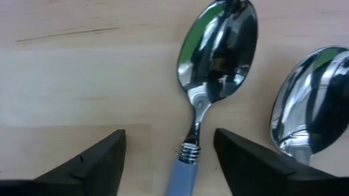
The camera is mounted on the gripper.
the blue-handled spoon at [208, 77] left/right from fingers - right: 1.6 cm
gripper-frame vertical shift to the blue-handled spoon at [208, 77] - up: 3.5 cm
